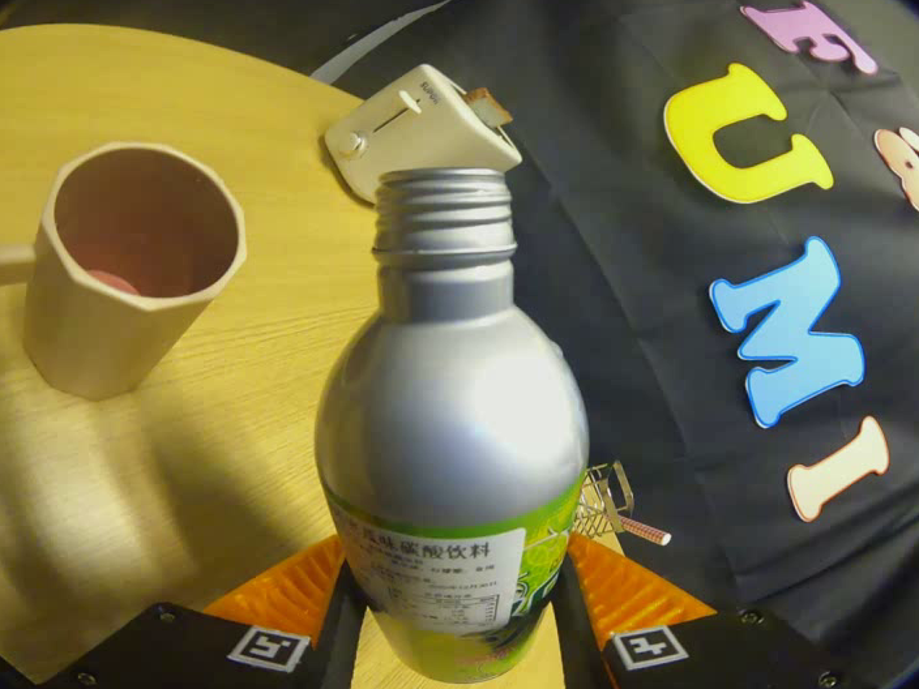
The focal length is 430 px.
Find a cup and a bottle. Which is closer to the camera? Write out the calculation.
Cup: pixel (132, 261), depth ≈ 17.0 cm
Bottle: pixel (451, 422), depth ≈ 7.5 cm
Compare the depths: 7.5 < 17.0
Answer: bottle
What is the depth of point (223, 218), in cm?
14.5
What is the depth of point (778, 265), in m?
0.570
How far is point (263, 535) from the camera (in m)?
0.200
